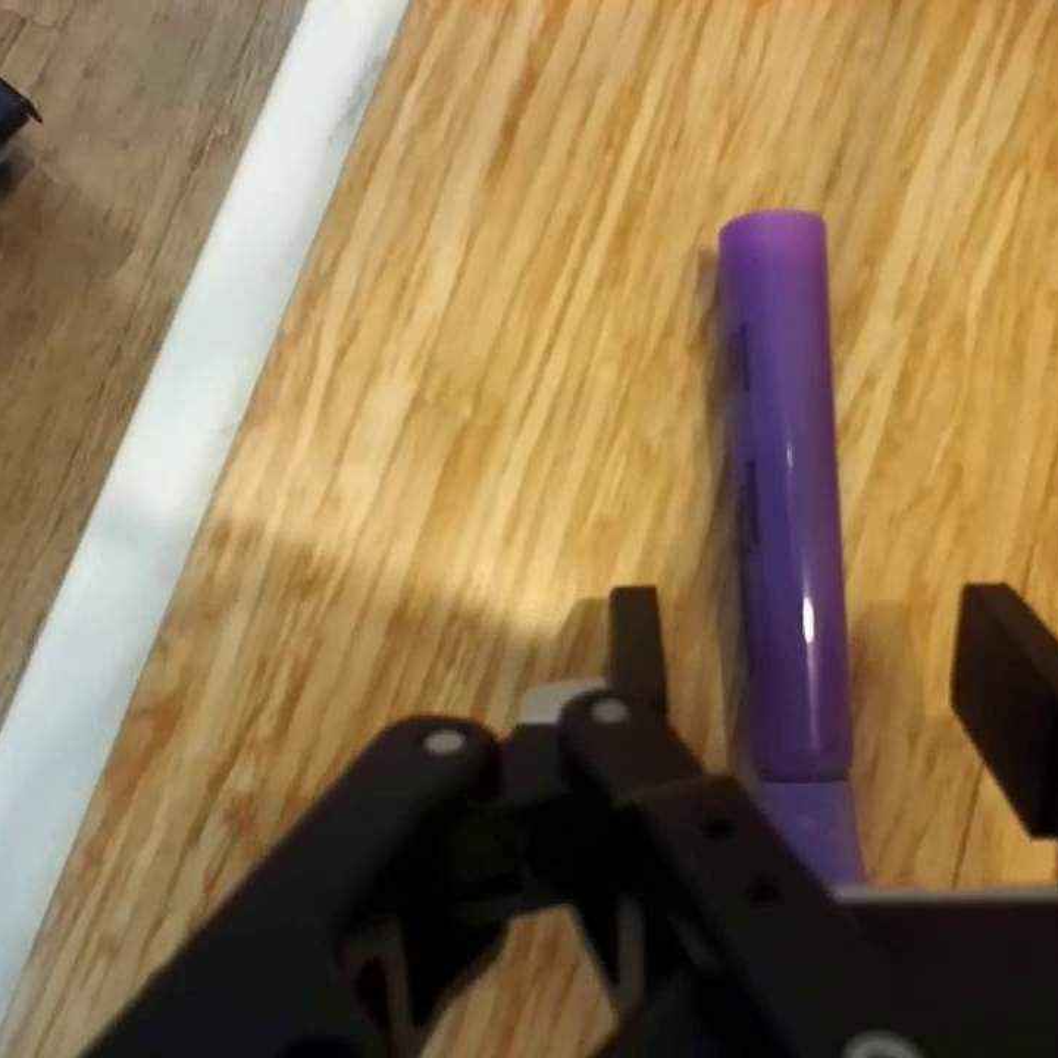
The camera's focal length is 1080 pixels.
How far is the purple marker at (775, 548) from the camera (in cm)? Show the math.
Actual size: about 1.7 cm
Endpoints: (738, 551), (841, 545)
Size in pixels = sqrt((841 - 738)^2 + (551 - 545)^2) = 103 px
Distance = focal length * actual size / size in pixels = 1080 * 1.7 / 103 = 17.8 cm
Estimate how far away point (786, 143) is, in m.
0.20
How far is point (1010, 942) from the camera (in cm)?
9.1
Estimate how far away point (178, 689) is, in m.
0.17
